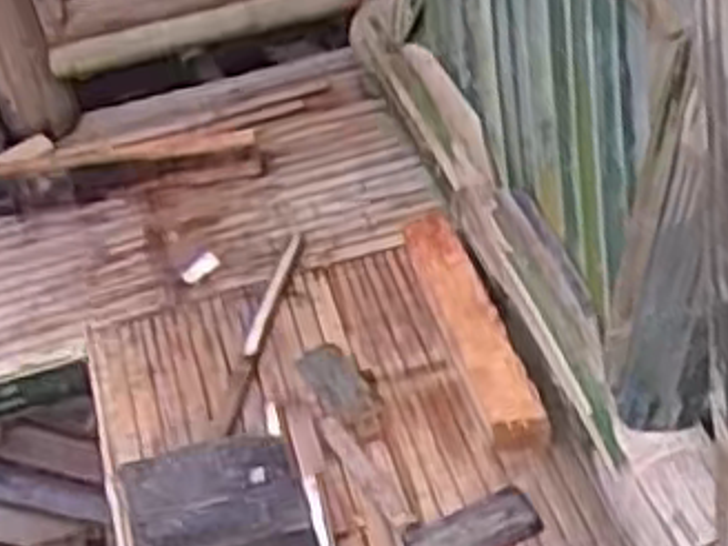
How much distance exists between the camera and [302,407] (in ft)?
4.238

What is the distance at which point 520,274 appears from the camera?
130.0 cm

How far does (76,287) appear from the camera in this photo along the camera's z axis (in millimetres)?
1523

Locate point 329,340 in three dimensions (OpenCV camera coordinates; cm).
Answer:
(-3.5, 7.1, 138.9)

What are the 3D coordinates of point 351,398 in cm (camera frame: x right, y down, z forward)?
(-1.2, 12.3, 130.4)

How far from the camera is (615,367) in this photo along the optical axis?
1106 mm

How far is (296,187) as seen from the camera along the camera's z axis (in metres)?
1.603

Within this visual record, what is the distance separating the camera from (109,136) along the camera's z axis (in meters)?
1.776

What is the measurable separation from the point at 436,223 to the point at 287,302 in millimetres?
181

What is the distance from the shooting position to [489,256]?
1368mm

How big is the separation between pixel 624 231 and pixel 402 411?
0.325 metres

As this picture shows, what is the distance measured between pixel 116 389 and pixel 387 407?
30.3 centimetres

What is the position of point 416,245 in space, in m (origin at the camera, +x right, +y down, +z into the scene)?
(0.056, -0.029, 1.419)

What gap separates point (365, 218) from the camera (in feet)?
4.984

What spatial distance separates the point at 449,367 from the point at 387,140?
1.378 feet

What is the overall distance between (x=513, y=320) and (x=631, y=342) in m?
0.255

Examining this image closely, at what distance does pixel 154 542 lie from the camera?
818 millimetres
